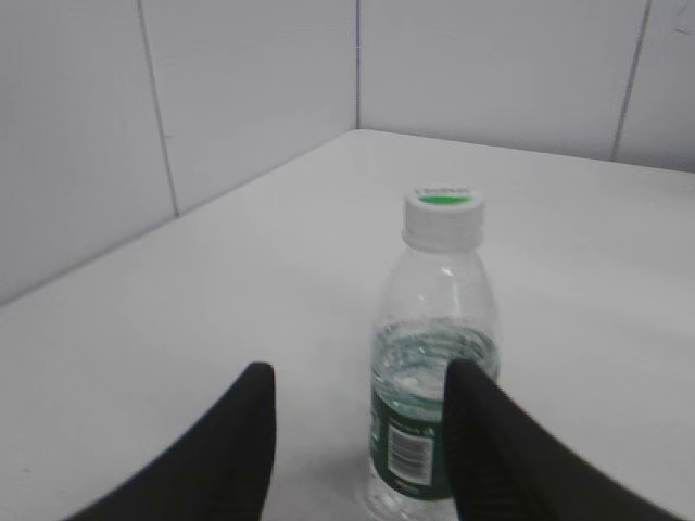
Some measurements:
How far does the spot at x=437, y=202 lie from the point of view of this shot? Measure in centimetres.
22.4 centimetres
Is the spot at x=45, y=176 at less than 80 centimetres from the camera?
yes
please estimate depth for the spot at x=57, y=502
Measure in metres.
0.294 metres
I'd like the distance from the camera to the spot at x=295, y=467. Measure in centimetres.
31.1 centimetres
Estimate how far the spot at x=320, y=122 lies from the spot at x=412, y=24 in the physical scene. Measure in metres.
0.211 metres
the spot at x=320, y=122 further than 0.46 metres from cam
yes
